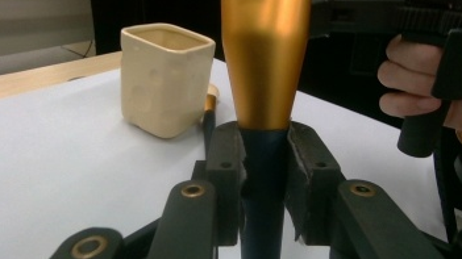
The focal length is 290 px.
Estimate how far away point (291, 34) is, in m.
0.076
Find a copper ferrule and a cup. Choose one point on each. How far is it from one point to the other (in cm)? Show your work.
Copper ferrule: pixel (266, 0), depth ≈ 7.3 cm
Cup: pixel (167, 53), depth ≈ 27.2 cm
Gap across the image ≈ 8.2 cm
Depth gap = 27.2 − 7.3 = 19.9 cm
Distance = √(gap across the image² + depth gap²) = √(8.2² + 19.9²) = 21.5 cm
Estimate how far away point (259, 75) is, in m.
0.079
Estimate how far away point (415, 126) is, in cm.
19.6
